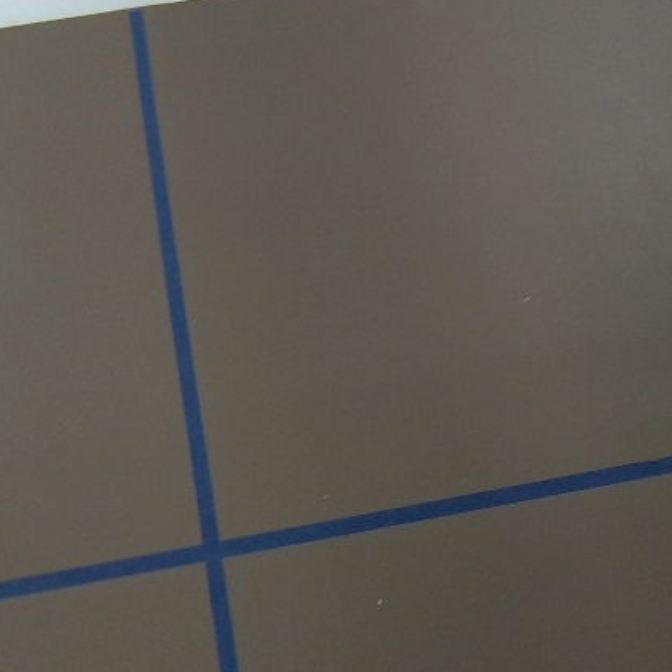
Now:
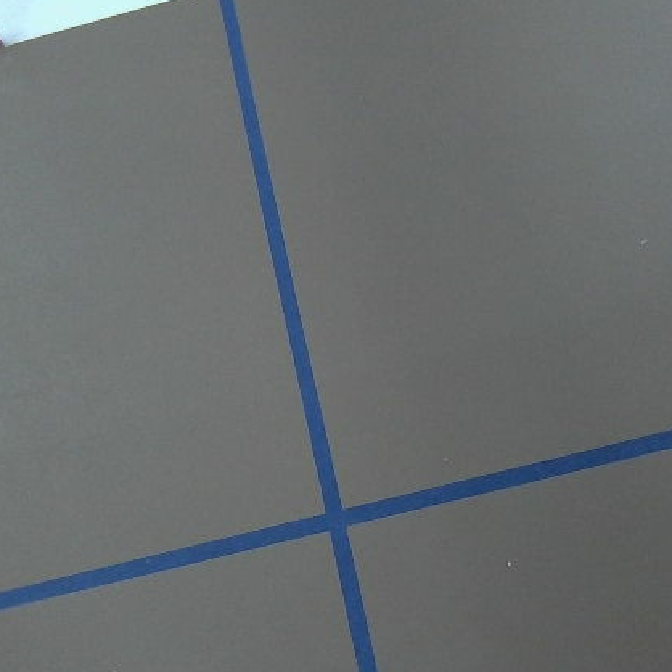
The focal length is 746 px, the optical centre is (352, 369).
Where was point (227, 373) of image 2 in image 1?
[113, 397]
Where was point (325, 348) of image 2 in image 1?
[215, 378]
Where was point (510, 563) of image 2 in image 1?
[379, 602]
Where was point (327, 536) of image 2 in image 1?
[202, 567]
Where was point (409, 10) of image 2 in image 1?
[324, 52]
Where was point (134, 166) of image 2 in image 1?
[33, 178]
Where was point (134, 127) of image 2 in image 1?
[37, 138]
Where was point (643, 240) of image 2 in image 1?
[527, 297]
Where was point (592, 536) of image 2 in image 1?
[458, 578]
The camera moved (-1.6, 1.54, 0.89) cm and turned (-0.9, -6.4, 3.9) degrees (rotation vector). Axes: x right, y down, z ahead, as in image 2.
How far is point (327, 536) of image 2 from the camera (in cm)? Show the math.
Match in image 1: (202, 567)
Lens distortion: small
With the camera's turn undone = (202, 567) rotated by (0.9, 6.4, -3.9) degrees = (301, 558)
Parallax in x = 301 - 327 = -26 px
Pixels from centre = 301 - 352 = -51 px
Depth = (focal length · move right - pixels from centre · move ahead) / parallax = (746 · (-1.6) - (-51) · 0.89) / (-26) = (-1193.6 - (-45.39)) / (-26) = -1148.21 / (-26) = 44.2 cm
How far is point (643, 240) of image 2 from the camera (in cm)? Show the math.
Match in image 1: (527, 297)
Lens distortion: small
With the camera's turn undone = (527, 297) rotated by (0.9, 6.4, -3.9) degrees = (612, 268)
Parallax in x = 612 - 643 = -31 px
Pixels from centre = 612 - 352 = 260 px
Depth = (focal length · move right - pixels from centre · move ahead) / parallax = (746 · (-1.6) - 260 · 0.89) / (-31) = (-1193.6 - 231.4) / (-31) = -1425 / (-31) = 46.0 cm
